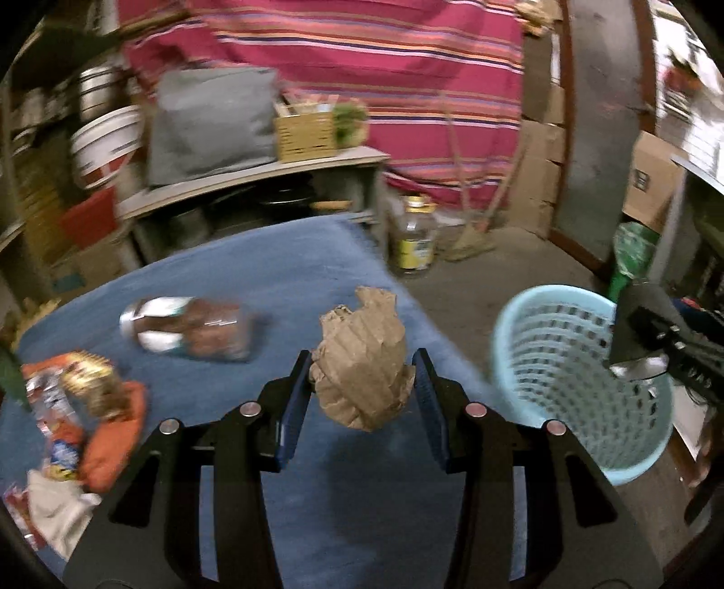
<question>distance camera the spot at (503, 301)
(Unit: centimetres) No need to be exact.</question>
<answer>103cm</answer>
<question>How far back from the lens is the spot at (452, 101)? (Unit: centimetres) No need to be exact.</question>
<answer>106cm</answer>
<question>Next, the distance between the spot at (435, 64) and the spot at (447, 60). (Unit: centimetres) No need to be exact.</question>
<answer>8cm</answer>
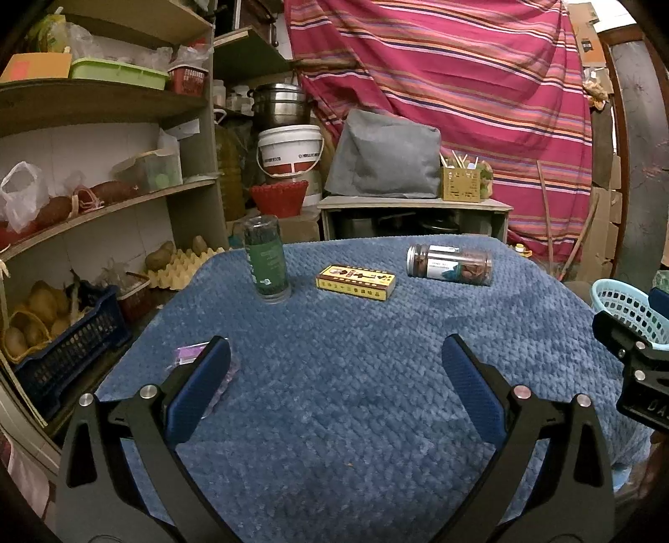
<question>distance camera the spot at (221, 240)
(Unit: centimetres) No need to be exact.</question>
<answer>87cm</answer>
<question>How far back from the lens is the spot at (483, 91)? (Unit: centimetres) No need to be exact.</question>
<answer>95cm</answer>
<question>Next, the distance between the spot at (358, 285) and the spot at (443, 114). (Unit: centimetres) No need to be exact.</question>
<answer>114cm</answer>
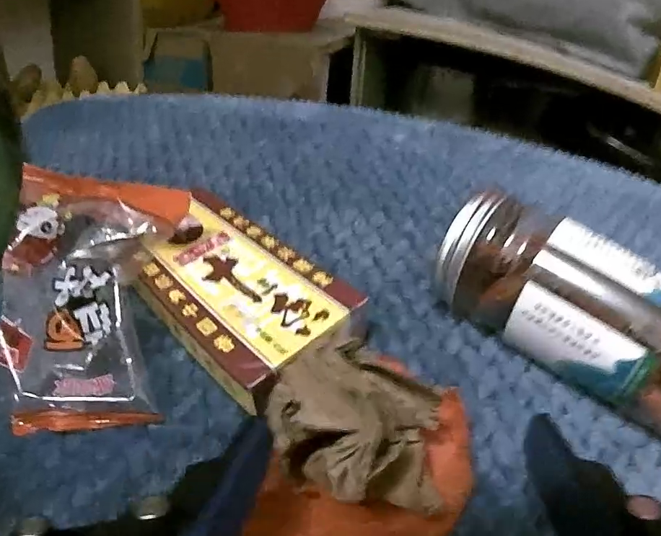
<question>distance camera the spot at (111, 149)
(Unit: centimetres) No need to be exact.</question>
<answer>29cm</answer>
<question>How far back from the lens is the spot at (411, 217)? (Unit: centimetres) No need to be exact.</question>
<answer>24cm</answer>
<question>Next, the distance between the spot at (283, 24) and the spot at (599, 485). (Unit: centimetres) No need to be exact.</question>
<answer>72cm</answer>
